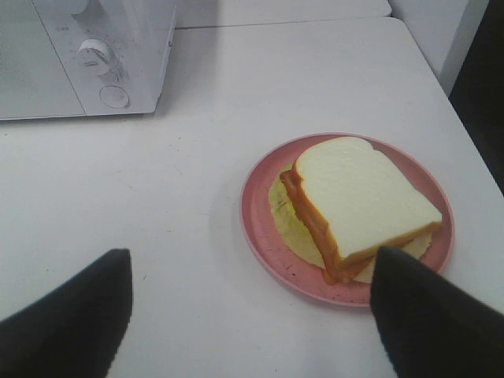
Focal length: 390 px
After flipping this image so left swaps with right, is the sandwich at (352, 201) on the left or right?
left
With the camera turned upside down around its lens axis, which side of the sandwich at (352, 201) would the round button at (114, 96) be on, right or left?
right
